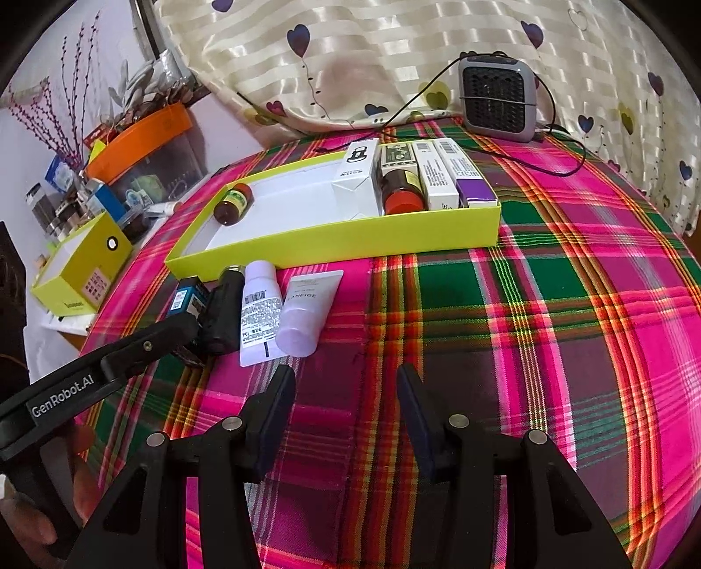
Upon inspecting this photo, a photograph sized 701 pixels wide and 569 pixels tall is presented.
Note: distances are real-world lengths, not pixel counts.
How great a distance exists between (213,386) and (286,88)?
0.47 metres

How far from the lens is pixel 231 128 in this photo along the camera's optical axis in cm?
49.0

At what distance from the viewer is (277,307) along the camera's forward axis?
6.38 inches

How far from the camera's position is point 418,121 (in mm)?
412

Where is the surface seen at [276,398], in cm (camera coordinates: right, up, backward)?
(-2.6, -3.5, -8.9)

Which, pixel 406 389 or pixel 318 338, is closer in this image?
pixel 406 389

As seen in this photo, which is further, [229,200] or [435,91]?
[435,91]

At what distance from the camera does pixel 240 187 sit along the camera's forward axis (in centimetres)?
28.6

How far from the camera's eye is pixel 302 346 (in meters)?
0.14

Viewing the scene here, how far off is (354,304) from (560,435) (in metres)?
0.14

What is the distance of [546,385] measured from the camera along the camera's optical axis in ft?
0.33

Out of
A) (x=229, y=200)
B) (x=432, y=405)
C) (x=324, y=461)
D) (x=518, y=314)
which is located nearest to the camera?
(x=432, y=405)

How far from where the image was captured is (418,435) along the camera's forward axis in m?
0.08

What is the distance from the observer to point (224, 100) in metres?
0.37

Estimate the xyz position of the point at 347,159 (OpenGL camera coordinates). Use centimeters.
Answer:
(-0.1, 12.4, -21.2)

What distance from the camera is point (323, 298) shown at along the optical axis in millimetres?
157

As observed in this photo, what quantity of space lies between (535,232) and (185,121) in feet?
2.20

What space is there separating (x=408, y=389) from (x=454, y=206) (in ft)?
0.43

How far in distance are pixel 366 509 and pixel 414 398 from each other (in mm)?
57

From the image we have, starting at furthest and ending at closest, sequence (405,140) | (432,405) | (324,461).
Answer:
(405,140)
(324,461)
(432,405)

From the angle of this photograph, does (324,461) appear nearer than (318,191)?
Yes

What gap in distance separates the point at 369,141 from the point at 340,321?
0.625 ft

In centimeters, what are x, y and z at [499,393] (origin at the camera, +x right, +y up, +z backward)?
(7.1, -4.3, -10.7)
